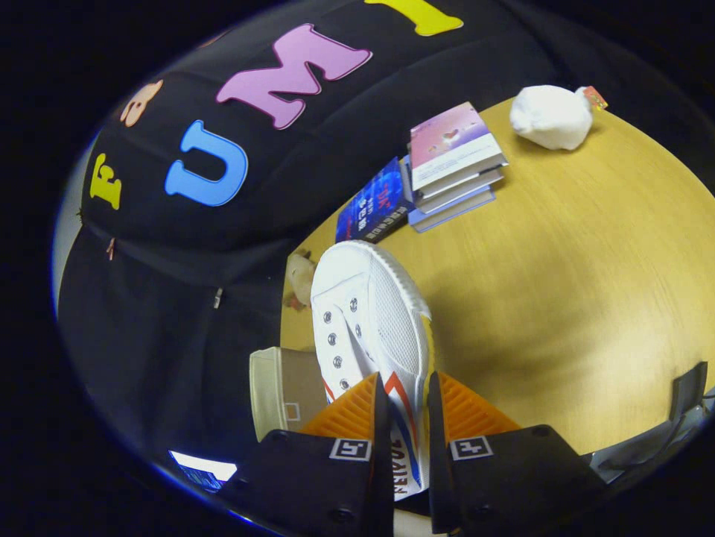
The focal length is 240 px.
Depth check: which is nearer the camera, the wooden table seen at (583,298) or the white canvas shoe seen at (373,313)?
The white canvas shoe
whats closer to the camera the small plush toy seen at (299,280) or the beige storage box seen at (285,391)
The beige storage box
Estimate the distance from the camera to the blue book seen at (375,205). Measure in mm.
507 mm
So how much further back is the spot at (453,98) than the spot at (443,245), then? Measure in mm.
84 mm
